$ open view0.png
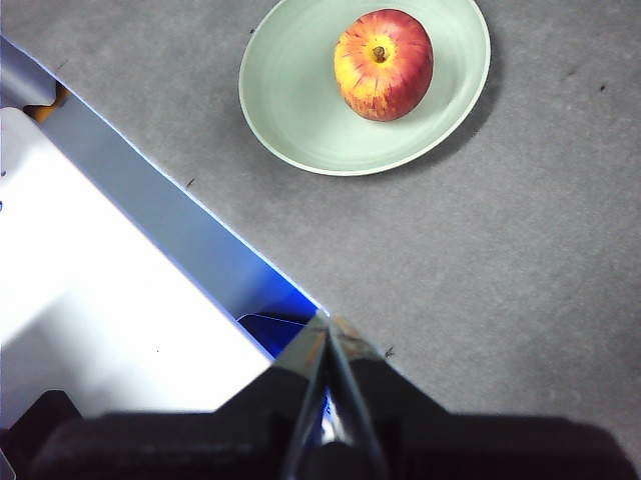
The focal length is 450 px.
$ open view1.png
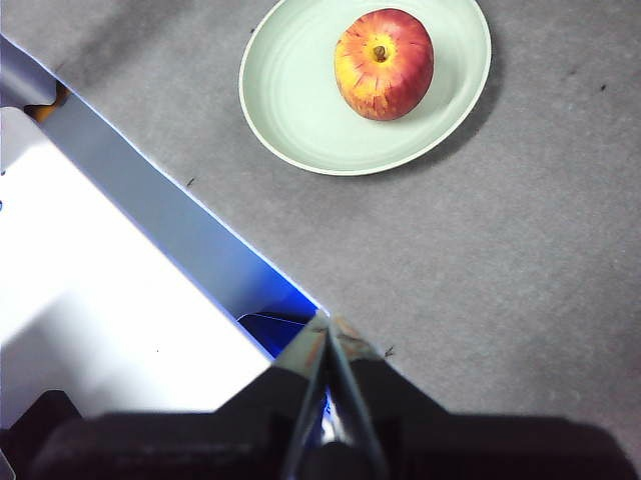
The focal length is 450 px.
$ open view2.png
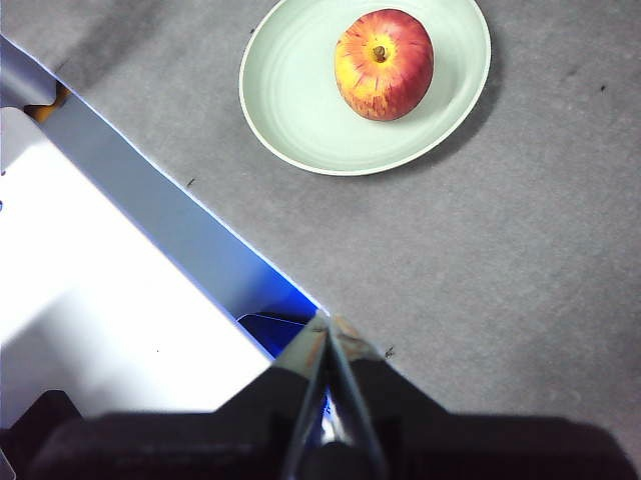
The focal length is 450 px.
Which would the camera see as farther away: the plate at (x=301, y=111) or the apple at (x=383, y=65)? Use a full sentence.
Ranking the plate at (x=301, y=111) and the apple at (x=383, y=65) by depth, the farther comes out as the plate.
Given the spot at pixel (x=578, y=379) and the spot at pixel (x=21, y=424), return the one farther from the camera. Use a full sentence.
Between the spot at pixel (x=578, y=379) and the spot at pixel (x=21, y=424), the more distant from the lens is the spot at pixel (x=21, y=424).
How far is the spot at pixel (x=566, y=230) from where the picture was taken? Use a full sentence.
Relative to the camera, the spot at pixel (x=566, y=230) sits at a depth of 307 millimeters.
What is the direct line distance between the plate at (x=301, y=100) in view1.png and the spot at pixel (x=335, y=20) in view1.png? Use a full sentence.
Going straight from the plate at (x=301, y=100) in view1.png to the spot at pixel (x=335, y=20) in view1.png covers 84 millimeters.
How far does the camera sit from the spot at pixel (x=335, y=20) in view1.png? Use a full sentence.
In camera coordinates, the spot at pixel (x=335, y=20) in view1.png has a depth of 407 millimeters.
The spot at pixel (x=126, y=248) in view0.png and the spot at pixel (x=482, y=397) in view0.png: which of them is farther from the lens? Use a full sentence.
Between the spot at pixel (x=126, y=248) in view0.png and the spot at pixel (x=482, y=397) in view0.png, the greater distance from the camera belongs to the spot at pixel (x=126, y=248) in view0.png.
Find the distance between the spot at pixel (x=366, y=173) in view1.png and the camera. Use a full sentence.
The distance from the camera to the spot at pixel (x=366, y=173) in view1.png is 355 millimeters.
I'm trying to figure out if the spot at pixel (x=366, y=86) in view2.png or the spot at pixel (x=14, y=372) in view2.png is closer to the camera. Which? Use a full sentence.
Between the spot at pixel (x=366, y=86) in view2.png and the spot at pixel (x=14, y=372) in view2.png, the one closer to the camera is the spot at pixel (x=366, y=86) in view2.png.
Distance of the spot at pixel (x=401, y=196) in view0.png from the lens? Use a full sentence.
Seen from the camera, the spot at pixel (x=401, y=196) in view0.png lies at a depth of 343 millimeters.
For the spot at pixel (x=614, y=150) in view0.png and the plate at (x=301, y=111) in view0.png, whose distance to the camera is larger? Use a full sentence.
Of the pair the spot at pixel (x=614, y=150) in view0.png and the plate at (x=301, y=111) in view0.png, the one farther out is the plate at (x=301, y=111) in view0.png.
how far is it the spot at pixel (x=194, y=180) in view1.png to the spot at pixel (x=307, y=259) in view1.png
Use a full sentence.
The Euclidean distance from the spot at pixel (x=194, y=180) in view1.png to the spot at pixel (x=307, y=259) in view1.png measures 128 millimeters.
